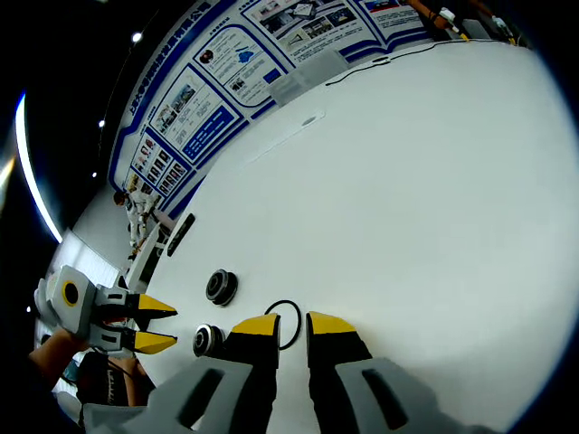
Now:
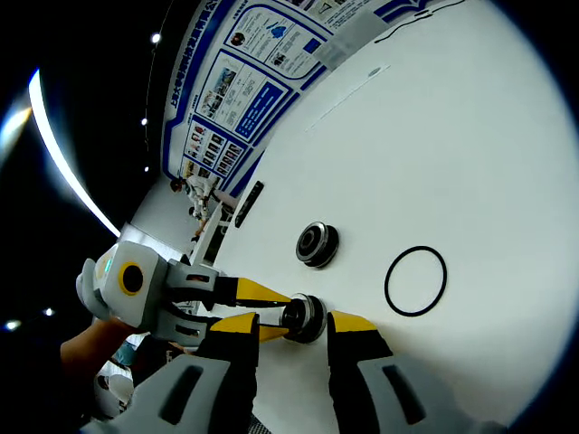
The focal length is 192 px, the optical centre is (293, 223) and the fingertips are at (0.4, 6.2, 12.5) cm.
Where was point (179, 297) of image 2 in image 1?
[105, 313]
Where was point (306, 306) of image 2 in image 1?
[209, 334]
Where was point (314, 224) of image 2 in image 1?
[219, 271]
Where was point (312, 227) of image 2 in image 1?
[217, 273]
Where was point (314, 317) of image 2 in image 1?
[214, 344]
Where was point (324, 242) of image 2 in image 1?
[224, 287]
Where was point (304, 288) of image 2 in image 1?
[209, 320]
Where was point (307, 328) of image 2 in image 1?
[208, 352]
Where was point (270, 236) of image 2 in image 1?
[192, 271]
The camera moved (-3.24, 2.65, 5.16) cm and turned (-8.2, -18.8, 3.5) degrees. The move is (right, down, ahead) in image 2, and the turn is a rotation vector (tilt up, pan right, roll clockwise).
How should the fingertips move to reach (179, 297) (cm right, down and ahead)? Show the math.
Match in image 1: (105, 313)
Lens distortion: too large to triangulate
Depth ≈ 14.9 cm
Right of the camera ≈ -10.8 cm
Down from the camera ≈ 6.9 cm
From the fingertips = (right, down, depth) - fingertips = (-10.8, 6.9, 14.9) - (0.4, 6.2, 12.5) = (-11.2, 0.7, 2.4) cm
Between the fingers? no
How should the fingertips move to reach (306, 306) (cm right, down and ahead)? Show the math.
Match in image 1: (209, 334)
Lens distortion: too large to triangulate
Depth ≈ 14.1 cm
Right of the camera ≈ 1.0 cm
Down from the camera ≈ 6.5 cm
From the fingertips = (right, down, depth) - fingertips = (1.0, 6.5, 14.1) - (0.4, 6.2, 12.5) = (0.6, 0.3, 1.6) cm
Between the fingers? no
